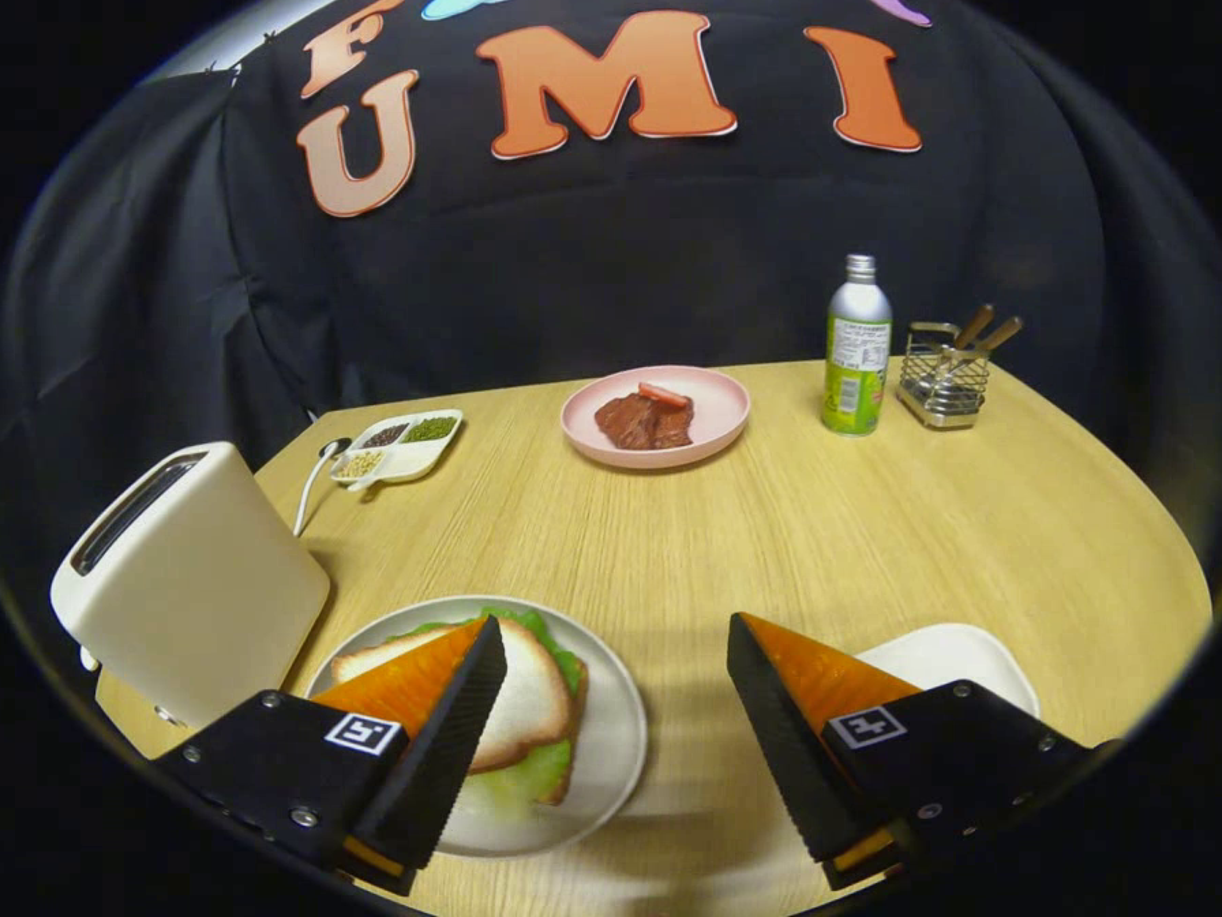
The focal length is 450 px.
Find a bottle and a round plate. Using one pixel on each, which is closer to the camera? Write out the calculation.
Bottle: at (861, 318), depth ≈ 35.4 cm
Round plate: at (722, 396), depth ≈ 52.9 cm
Depths: 35.4 < 52.9
Closer to the camera: bottle
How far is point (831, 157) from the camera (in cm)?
47.9
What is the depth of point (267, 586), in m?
0.217
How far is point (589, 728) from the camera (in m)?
0.187
